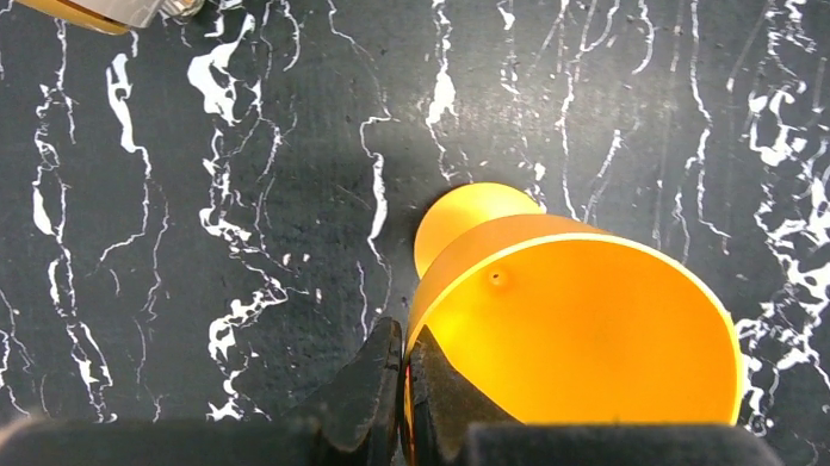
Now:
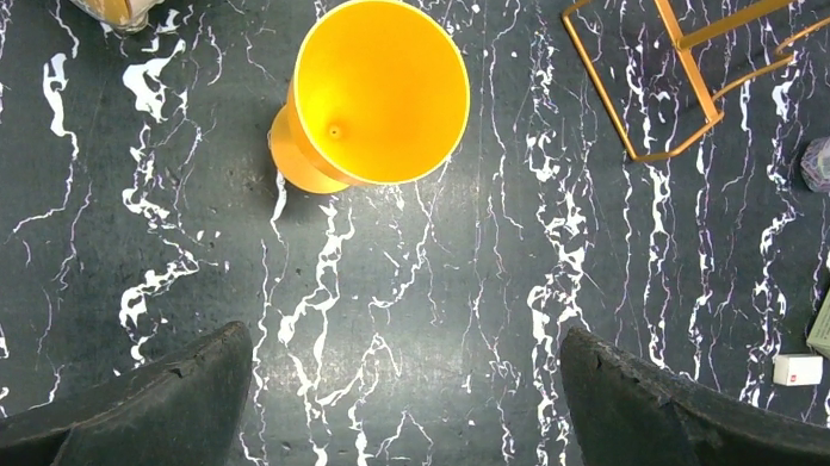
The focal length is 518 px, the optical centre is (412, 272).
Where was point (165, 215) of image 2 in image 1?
[246, 236]
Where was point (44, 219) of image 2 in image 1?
[127, 246]
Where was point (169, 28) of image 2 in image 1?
[234, 1]
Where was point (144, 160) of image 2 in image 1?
[219, 173]
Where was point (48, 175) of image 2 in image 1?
[125, 197]
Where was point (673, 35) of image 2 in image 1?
out of view
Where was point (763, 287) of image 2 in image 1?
out of view
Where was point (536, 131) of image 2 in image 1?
[768, 87]
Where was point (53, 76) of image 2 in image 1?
[116, 83]
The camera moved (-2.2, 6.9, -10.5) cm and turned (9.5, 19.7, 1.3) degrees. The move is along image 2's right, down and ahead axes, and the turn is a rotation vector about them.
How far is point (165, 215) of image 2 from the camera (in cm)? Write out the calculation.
Same point in image 1: (246, 236)
Lens distortion: small
Corrected for the turn = (246, 236) rotated by (-9.5, -19.7, -1.3) degrees = (14, 331)
Shift in x = 14 - 165 = -151 px
Pixels from centre = 14 - 412 = -398 px
Depth = (focal length · move right - pixels from centre · move ahead) / shift = (518 · (-2.2) - (-398) · (-10.5)) / (-151) = (-1139.6 - 4179) / (-151) = -5318.6 / (-151) = 35.2 cm
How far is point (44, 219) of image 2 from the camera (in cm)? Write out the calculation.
Same point in image 1: (127, 246)
Lens distortion: small
Corrected for the turn = (127, 246) rotated by (-9.5, -19.7, -1.3) degrees = (-178, 350)
Shift in x = -178 - 44 = -222 px
Pixels from centre = -178 - 412 = -590 px
Depth = (focal length · move right - pixels from centre · move ahead) / shift = (518 · (-2.2) - (-590) · (-10.5)) / (-222) = (-1139.6 - 6195) / (-222) = -7334.6 / (-222) = 33.0 cm
